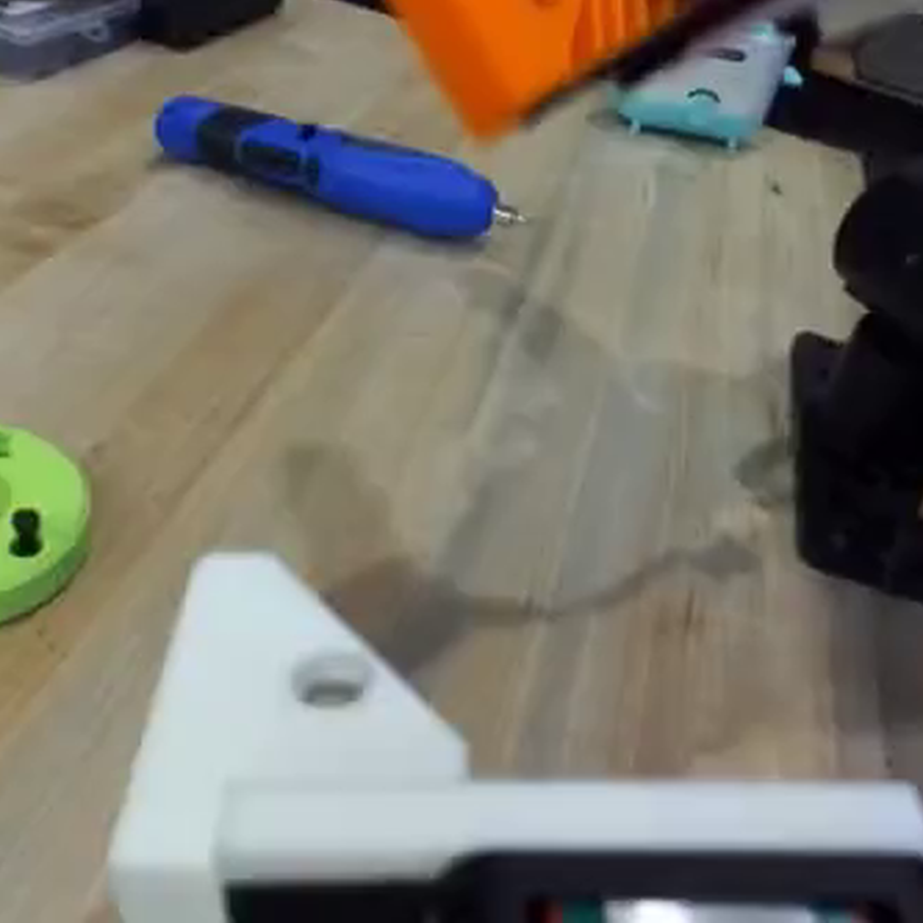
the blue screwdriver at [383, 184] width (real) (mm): 41
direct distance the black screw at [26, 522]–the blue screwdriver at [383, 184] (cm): 31
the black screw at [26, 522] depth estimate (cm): 33
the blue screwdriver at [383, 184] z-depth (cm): 57
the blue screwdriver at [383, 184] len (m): 0.23
